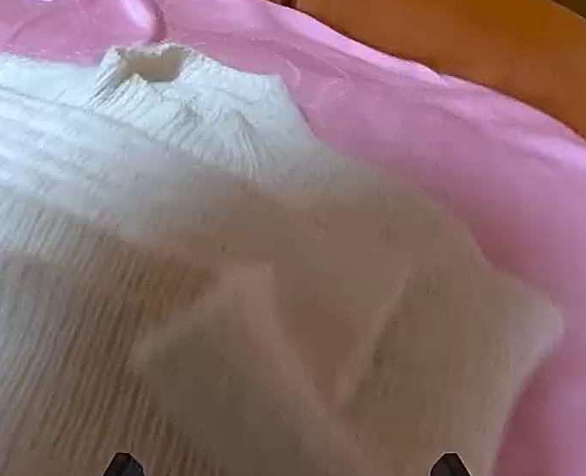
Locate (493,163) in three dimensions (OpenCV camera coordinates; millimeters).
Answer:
(157, -63, 400)

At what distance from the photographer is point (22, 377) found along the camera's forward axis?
6.29 inches

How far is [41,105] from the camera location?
0.307 m

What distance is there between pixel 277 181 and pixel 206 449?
18.0cm

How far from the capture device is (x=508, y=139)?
17.02 inches

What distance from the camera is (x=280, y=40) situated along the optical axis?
19.74 inches

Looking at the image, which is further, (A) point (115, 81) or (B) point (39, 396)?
(A) point (115, 81)

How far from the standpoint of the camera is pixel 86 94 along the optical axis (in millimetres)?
332

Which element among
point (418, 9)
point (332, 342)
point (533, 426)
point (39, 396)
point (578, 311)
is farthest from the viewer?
point (418, 9)

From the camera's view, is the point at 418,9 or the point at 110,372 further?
the point at 418,9

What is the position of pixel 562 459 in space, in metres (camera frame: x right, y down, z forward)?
(0.137, 0.106, 0.226)

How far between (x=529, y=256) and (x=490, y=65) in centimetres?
26.2

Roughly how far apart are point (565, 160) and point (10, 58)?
1.571ft

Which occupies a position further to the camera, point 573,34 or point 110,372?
point 573,34

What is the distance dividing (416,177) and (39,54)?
13.36 inches

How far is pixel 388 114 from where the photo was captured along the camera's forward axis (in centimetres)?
41.9

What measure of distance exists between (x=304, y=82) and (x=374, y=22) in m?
0.158

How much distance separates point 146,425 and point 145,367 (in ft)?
0.066

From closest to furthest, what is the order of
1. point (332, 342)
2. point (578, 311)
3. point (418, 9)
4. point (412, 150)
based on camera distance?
point (332, 342) → point (578, 311) → point (412, 150) → point (418, 9)

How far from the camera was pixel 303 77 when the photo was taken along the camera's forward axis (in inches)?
17.21

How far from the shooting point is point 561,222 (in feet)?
1.201

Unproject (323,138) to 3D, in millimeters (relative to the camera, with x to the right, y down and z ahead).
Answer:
(21, -70, 369)

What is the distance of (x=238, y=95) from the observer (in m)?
0.361
